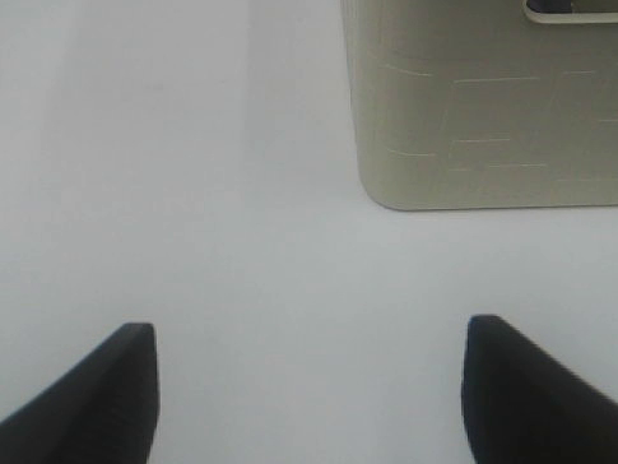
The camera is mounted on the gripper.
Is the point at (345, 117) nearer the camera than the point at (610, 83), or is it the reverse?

point at (610, 83)

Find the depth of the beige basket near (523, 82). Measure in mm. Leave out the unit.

348

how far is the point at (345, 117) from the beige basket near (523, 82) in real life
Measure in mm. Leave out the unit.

183

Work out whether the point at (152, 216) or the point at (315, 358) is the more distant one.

point at (152, 216)

